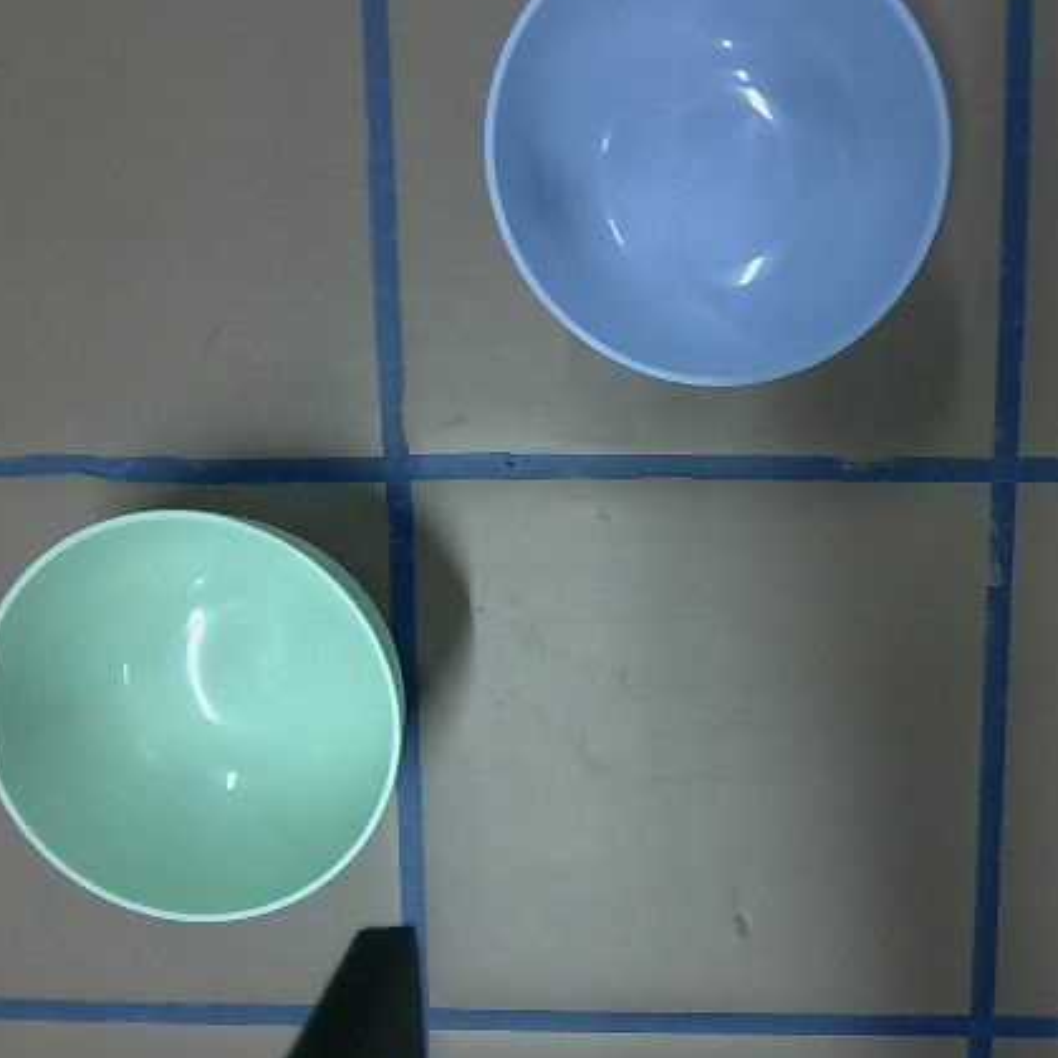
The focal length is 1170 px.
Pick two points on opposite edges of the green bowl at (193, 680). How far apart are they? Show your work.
Physical span ~ 14.7 cm
Edges: (188, 513), (188, 920)
Apparent span = 920 - 513 = 407 px
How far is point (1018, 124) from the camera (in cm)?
44.3
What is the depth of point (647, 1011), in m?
0.50
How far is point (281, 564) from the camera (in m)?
0.46
